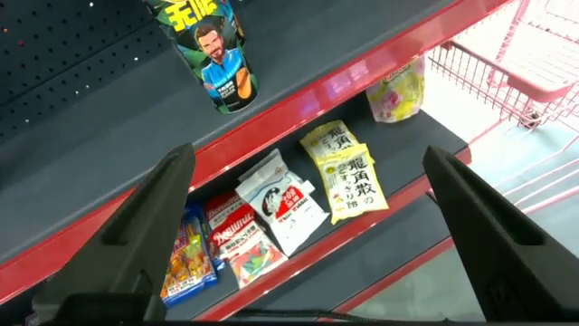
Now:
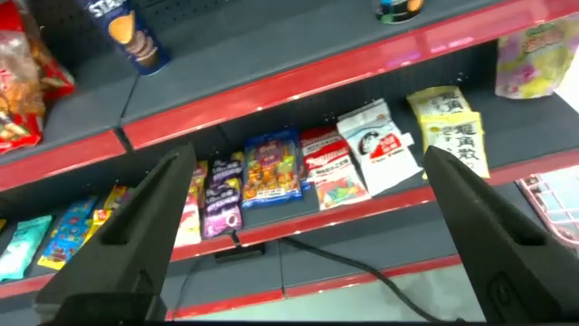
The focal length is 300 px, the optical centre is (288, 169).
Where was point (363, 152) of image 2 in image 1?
[268, 213]
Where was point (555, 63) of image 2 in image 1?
[412, 87]
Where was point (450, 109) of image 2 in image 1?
[340, 145]
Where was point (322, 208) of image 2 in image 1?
[242, 286]
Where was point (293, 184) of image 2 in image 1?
[205, 267]
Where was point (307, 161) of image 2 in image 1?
[214, 237]
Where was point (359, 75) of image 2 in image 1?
[210, 175]
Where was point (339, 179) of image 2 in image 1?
[252, 248]
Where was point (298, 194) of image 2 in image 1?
[212, 277]
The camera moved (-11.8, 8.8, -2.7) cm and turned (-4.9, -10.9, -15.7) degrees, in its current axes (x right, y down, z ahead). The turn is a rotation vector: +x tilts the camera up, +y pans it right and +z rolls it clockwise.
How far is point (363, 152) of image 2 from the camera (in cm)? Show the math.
Match in image 1: (268, 213)
Lens distortion: small
Without the rotation = (268, 213) rotated by (4.9, 10.9, 15.7) degrees = (317, 188)
Disparity in x = 317 - 363 = -46 px
Pixels from centre = 317 - 288 = 29 px
Depth = (focal length * move right - pixels from centre * move ahead) / disparity = (300 * (-11.8) - 29 * (-2.7)) / (-46) = (-3540 - (-78.3)) / (-46) = -3461.7 / (-46) = 75.3 cm
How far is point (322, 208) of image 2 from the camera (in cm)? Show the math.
Match in image 1: (242, 286)
Lens distortion: small
Without the rotation = (242, 286) rotated by (4.9, 10.9, 15.7) degrees = (274, 247)
Disparity in x = 274 - 322 = -48 px
Pixels from centre = 274 - 288 = -14 px
Depth = (focal length * move right - pixels from centre * move ahead) / disparity = (300 * (-11.8) - (-14) * (-2.7)) / (-48) = (-3540 - 37.8) / (-48) = -3577.8 / (-48) = 74.5 cm
